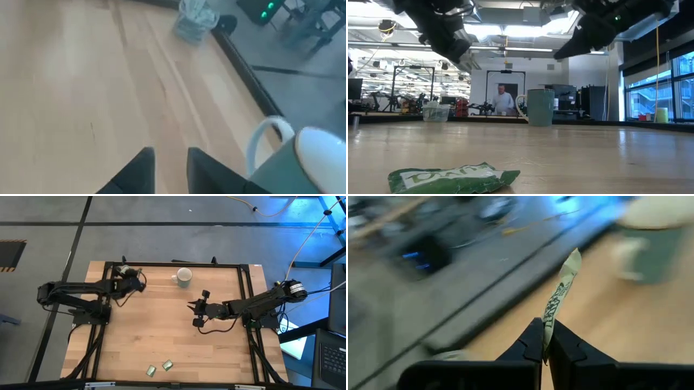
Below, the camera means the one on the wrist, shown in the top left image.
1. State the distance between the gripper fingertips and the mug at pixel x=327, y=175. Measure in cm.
About 19.7 cm.
